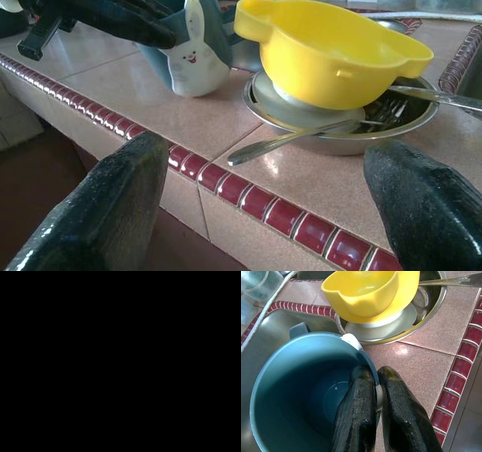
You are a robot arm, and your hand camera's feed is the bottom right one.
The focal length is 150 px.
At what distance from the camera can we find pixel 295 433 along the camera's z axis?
0.285 ft

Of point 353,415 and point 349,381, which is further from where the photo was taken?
point 349,381

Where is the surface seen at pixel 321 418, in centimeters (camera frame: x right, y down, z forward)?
(-3.3, 4.6, 11.9)

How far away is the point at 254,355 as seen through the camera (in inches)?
16.22

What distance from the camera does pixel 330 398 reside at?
127mm

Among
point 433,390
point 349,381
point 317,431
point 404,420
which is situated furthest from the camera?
point 433,390

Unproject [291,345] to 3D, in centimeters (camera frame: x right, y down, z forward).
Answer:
(-3.8, -0.8, 8.0)

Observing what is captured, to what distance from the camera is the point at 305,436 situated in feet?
0.303

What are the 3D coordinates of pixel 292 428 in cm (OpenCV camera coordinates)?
(-4.1, 4.0, 8.8)

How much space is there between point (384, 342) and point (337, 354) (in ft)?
0.267

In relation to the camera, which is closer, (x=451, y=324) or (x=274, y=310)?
(x=451, y=324)

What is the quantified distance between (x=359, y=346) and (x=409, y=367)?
111mm

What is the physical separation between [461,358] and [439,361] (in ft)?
0.067

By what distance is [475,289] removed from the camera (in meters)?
0.174

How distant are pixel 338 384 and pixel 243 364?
1.303 feet

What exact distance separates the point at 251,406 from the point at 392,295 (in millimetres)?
121

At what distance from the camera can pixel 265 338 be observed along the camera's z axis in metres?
0.420

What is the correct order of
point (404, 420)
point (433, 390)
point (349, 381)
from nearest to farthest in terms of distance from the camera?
point (404, 420), point (349, 381), point (433, 390)

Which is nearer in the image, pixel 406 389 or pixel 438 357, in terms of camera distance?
pixel 406 389

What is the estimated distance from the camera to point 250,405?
72mm

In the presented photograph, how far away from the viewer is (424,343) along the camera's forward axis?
0.174 meters

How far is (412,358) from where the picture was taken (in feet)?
0.570
